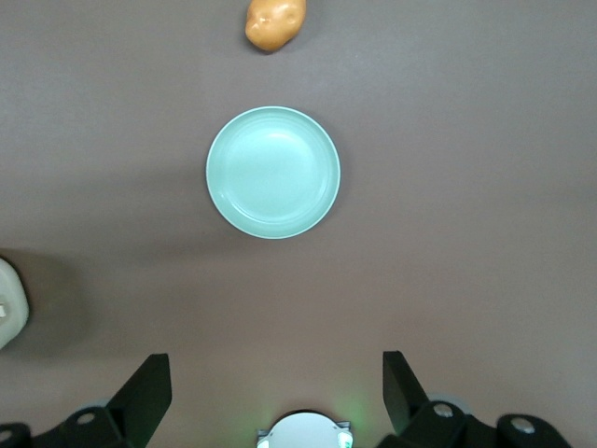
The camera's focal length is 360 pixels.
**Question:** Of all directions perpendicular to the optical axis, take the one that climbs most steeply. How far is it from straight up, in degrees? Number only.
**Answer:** 73

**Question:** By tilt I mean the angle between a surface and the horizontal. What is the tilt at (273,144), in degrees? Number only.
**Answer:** 0

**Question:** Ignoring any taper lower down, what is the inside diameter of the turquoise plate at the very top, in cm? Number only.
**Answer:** 18

